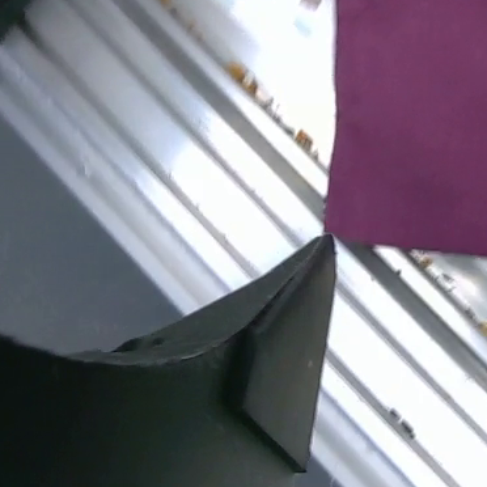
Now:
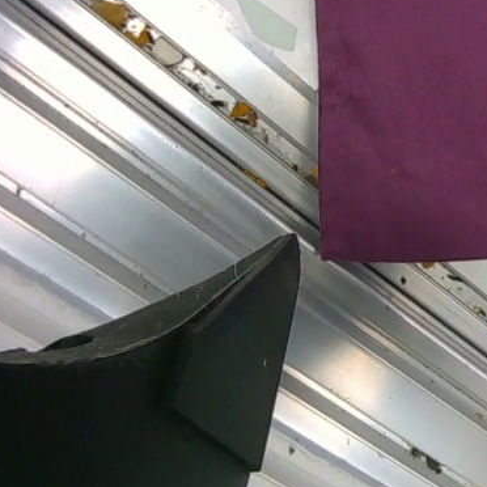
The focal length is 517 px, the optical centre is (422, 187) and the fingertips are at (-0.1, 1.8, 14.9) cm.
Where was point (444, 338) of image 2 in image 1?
[431, 326]
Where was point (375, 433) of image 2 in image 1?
[362, 392]
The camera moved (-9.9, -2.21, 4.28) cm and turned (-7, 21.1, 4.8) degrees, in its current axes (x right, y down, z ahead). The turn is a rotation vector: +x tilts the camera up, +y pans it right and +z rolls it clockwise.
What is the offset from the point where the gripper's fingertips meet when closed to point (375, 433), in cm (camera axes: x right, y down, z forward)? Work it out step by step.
In image 1: (362, 392)
Lens distortion: small
With the camera's turn undone = (362, 392) rotated by (7, -21.1, -4.8) degrees = (175, 353)
Shift in x = 175 - 375 = -200 px
Pixels from centre = 175 - 422 = -247 px
Depth = (focal length * move right - pixels from centre * move ahead) / shift = (517 * (-9.9) - (-247) * 4.28) / (-200) = (-5118.3 - (-1057.16)) / (-200) = -4061.14 / (-200) = 20.3 cm
Right of the camera ≈ -1.9 cm
Down from the camera ≈ 9.8 cm
Offset = (right, down, depth) - fingertips = (-1.9, 9.8, 20.3) - (-0.1, 1.8, 14.9) = (-1.8, 8.0, 5.4) cm
Between the fingers? no
